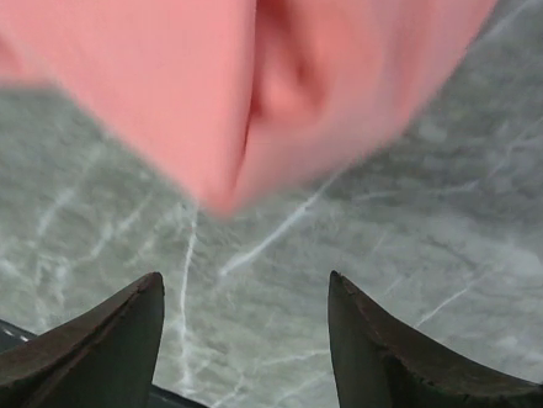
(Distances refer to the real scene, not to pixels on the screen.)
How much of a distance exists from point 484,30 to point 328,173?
7.2 cm

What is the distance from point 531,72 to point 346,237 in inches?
3.54

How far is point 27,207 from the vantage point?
9.37 inches

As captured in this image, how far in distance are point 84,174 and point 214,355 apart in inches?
4.68

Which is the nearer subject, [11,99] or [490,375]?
[490,375]

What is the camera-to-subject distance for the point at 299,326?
23.7 cm

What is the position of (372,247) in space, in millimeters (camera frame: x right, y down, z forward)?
(43, 18, 205)

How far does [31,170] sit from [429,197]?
0.586 feet

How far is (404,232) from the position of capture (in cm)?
19.8

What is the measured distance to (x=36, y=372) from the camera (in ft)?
0.238

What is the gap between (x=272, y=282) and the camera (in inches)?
8.95

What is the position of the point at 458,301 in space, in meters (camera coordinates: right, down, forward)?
(0.081, 0.042, 0.209)

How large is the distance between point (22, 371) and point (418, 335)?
0.071m

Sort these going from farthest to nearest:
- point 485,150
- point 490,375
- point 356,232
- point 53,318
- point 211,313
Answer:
point 53,318 > point 211,313 > point 356,232 > point 485,150 > point 490,375

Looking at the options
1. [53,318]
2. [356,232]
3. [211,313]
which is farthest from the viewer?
[53,318]

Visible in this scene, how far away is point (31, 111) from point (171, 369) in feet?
0.524

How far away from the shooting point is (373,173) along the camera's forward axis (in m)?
0.188

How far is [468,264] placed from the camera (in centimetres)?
19.9

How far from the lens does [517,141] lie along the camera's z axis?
170 millimetres

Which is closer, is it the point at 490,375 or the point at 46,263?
the point at 490,375

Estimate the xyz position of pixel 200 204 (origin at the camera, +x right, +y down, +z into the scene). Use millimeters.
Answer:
(-32, 0, 214)

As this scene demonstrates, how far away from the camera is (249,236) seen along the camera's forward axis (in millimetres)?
217

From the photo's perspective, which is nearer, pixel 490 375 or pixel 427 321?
pixel 490 375
